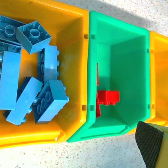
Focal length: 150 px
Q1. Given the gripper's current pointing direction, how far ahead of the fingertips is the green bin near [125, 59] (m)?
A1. Around 0.192m

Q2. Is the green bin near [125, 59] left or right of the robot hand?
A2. Right

